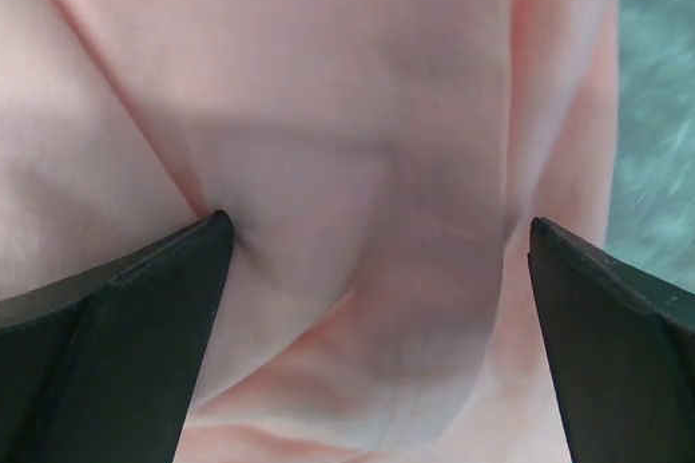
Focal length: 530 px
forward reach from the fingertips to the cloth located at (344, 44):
3 cm.
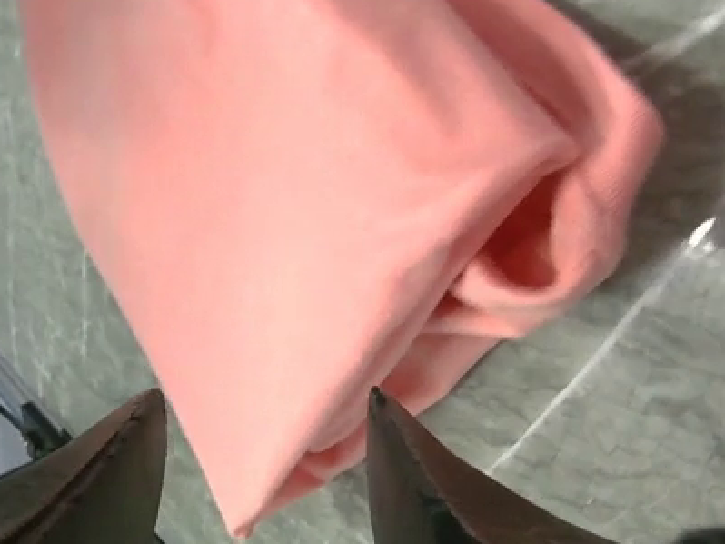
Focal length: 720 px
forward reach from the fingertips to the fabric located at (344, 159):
8 cm.
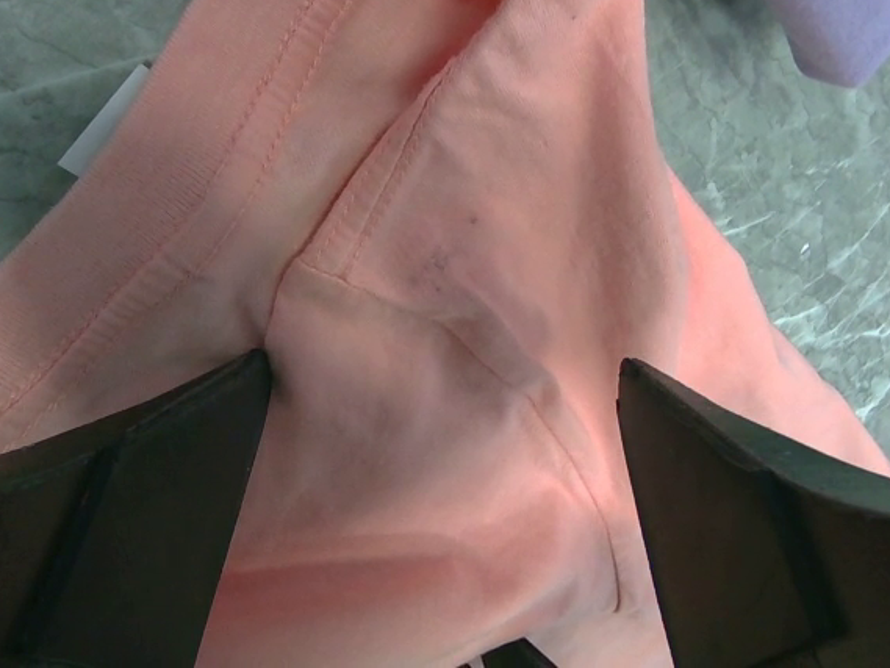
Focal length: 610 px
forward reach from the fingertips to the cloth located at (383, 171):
3 cm.
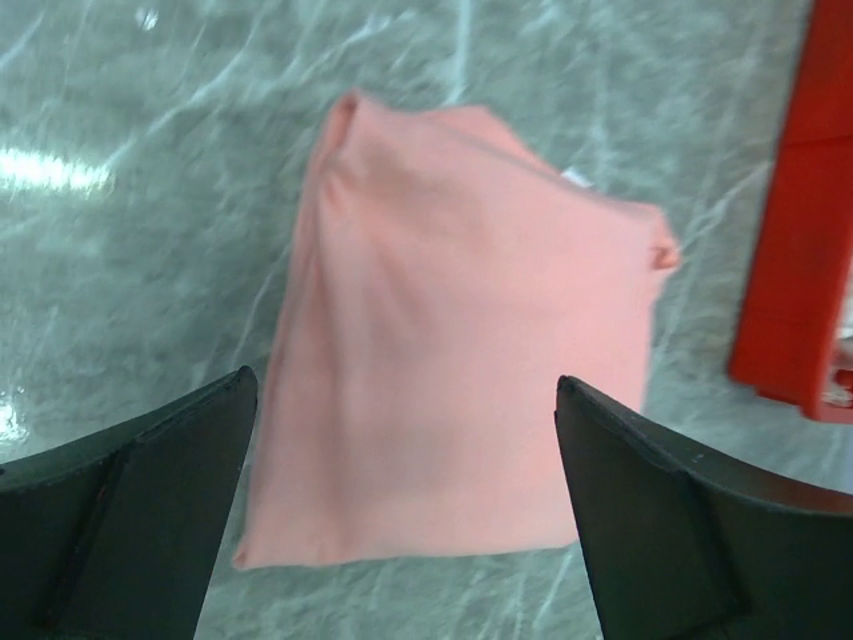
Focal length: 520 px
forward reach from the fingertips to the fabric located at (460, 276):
10 cm.
